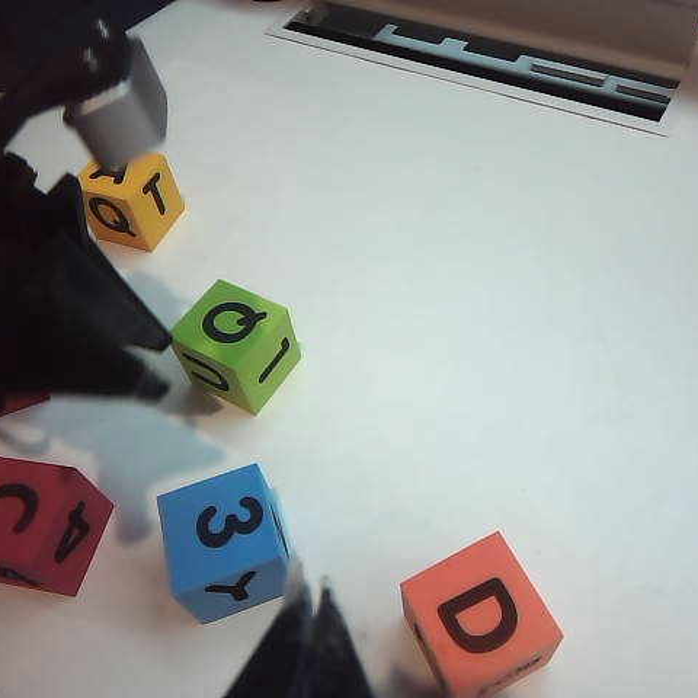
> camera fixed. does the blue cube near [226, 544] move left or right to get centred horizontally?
Right
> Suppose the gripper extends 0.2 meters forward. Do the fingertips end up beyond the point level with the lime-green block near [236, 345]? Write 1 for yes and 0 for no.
0
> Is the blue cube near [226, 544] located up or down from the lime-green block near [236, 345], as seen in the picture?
Down
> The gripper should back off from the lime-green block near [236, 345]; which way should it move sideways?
Right
